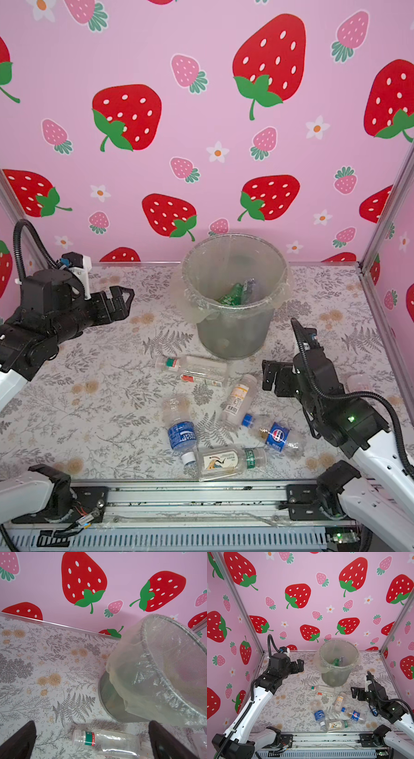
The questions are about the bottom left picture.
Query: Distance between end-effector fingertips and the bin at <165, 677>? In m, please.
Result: The distance separating the bin at <165, 677> from the fingertips is 0.164 m.
